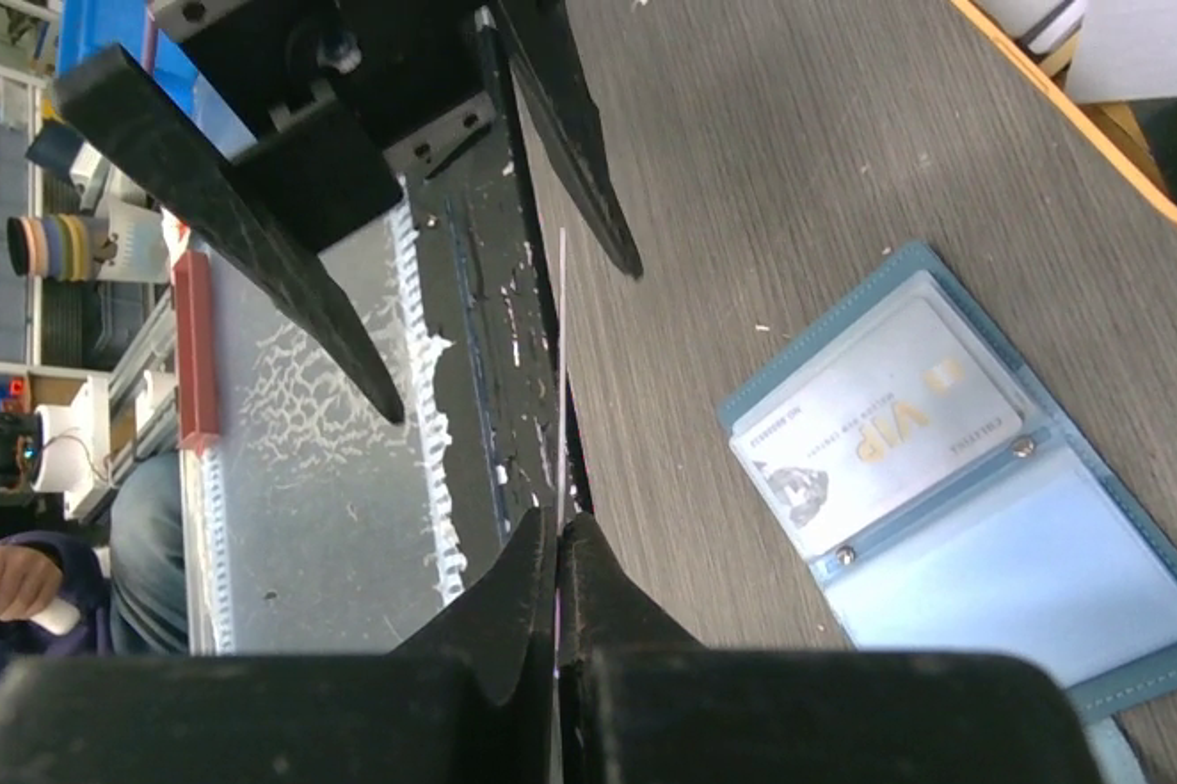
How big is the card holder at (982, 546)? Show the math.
True size: about 15.7 cm
Edges: (804, 334), (1111, 713)
Size in pixels = sqrt((1111 - 804)^2 + (713 - 334)^2) = 488 px
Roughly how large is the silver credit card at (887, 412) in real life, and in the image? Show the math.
True size: about 8.8 cm
Edges: (763, 494), (973, 357)
Size in pixels = sqrt((973 - 763)^2 + (494 - 357)^2) = 251 px
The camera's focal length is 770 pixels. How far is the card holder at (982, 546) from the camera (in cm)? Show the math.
Distance from the camera = focal length * true size / size in pixels = 770 * 15.7 / 488 = 24.8 cm
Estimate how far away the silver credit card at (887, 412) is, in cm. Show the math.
Distance from the camera = focal length * true size / size in pixels = 770 * 8.8 / 251 = 27.0 cm
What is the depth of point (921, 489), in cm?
25.9
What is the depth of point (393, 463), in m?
0.52
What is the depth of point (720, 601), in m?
0.33
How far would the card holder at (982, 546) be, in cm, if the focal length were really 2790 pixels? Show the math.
Distance from the camera = focal length * true size / size in pixels = 2790 * 15.7 / 488 = 89.8 cm
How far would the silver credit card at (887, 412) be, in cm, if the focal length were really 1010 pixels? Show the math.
Distance from the camera = focal length * true size / size in pixels = 1010 * 8.8 / 251 = 35.4 cm
